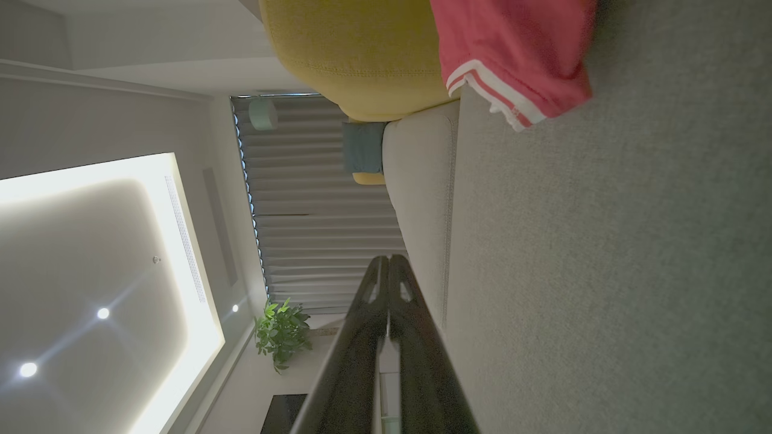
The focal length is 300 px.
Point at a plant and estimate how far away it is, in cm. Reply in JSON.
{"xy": [282, 326], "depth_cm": 360.4}
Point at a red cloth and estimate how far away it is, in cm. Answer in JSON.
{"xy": [513, 41], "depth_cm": 14.6}
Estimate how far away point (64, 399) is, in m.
1.663
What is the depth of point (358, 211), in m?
3.993
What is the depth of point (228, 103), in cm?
344.2
